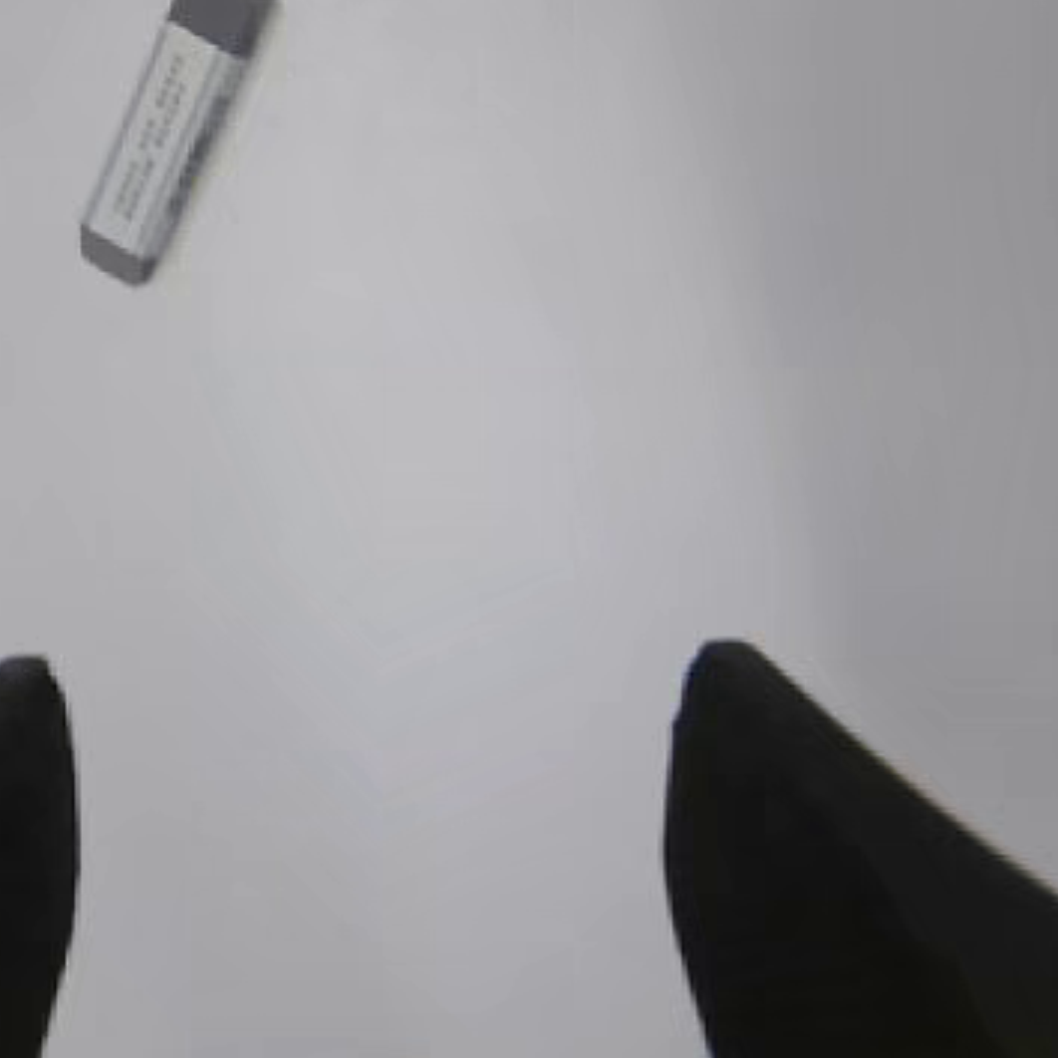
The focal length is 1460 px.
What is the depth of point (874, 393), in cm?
26.4
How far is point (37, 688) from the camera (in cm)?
11.0
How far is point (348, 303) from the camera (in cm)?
28.5
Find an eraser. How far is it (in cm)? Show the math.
Pixel: (207, 40)
Endpoints: (128, 105), (211, 139)
Span in pixels = √((211 − 128)² + (139 − 105)²) = 90 px
Real span ≈ 1.7 cm
Depth = focal length × real span / span in pixels = 1460 × 1.7 / 90 = 27.6 cm
